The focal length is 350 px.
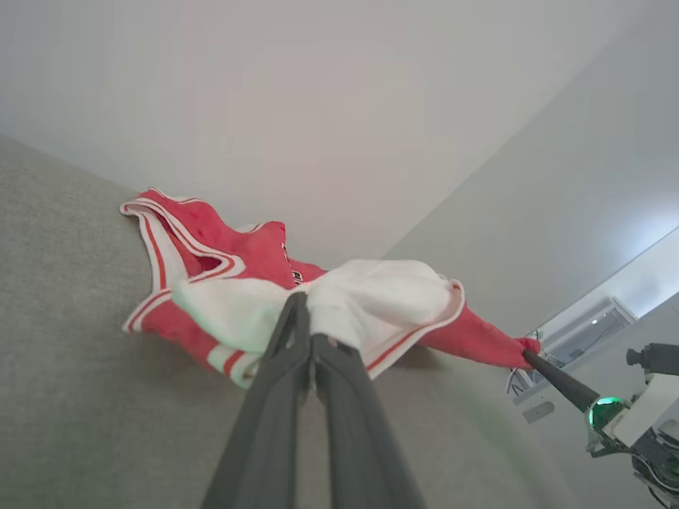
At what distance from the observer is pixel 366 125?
1.656ft

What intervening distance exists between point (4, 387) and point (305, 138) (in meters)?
0.424

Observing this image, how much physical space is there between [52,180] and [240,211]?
11.79 inches

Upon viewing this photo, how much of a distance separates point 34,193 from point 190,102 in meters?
0.236

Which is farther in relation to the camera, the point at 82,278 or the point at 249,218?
the point at 249,218

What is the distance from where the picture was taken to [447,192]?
25.82 inches

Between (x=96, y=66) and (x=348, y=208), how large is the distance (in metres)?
0.392

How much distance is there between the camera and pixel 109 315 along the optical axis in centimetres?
18.8

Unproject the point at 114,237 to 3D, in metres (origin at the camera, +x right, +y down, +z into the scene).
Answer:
(-0.156, -0.012, 0.230)

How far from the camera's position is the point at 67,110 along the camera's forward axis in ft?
1.152

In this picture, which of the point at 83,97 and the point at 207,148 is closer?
the point at 83,97

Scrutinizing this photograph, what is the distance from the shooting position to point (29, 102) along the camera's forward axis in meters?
0.331

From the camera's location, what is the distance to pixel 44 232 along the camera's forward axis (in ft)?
0.635

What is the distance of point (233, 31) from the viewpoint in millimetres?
364

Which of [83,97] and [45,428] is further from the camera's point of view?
[83,97]

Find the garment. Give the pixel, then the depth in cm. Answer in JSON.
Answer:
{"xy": [205, 234], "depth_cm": 29.9}

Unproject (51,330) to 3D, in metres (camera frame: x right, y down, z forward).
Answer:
(-0.142, 0.038, 0.160)

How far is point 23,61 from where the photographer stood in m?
0.307
